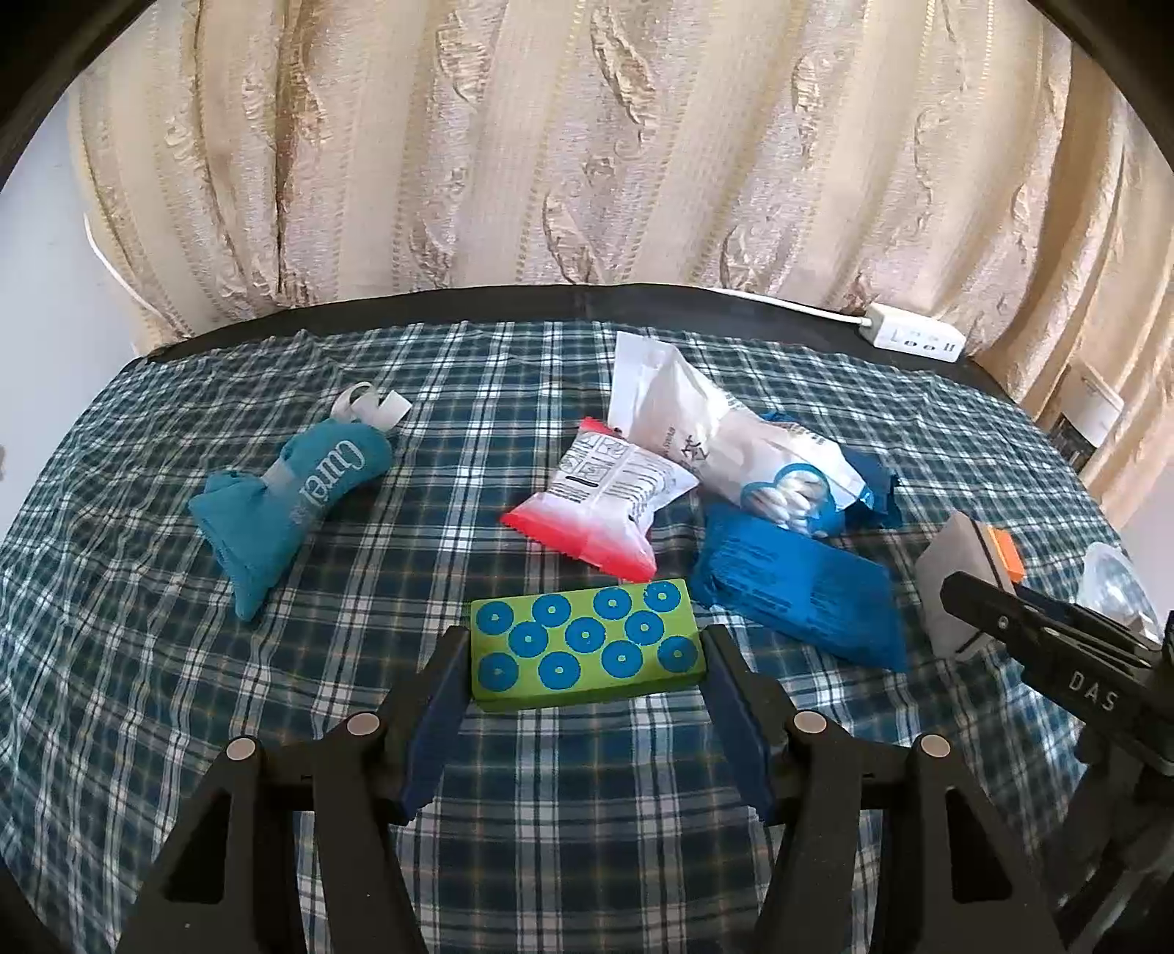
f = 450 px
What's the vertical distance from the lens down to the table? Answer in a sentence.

It's 0.154 m up.

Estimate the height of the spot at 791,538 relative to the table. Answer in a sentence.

Its height is 0.023 m.

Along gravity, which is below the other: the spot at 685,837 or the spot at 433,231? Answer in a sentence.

The spot at 685,837 is lower.

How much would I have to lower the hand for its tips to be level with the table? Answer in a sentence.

The tips are 0.033 m up.

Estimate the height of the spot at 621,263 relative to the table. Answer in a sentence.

It's 0.029 m up.

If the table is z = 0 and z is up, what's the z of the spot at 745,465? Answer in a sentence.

Its height is 0.037 m.

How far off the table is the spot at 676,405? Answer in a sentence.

Its height is 0.041 m.

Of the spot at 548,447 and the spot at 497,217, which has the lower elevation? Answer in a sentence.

The spot at 548,447 is lower.

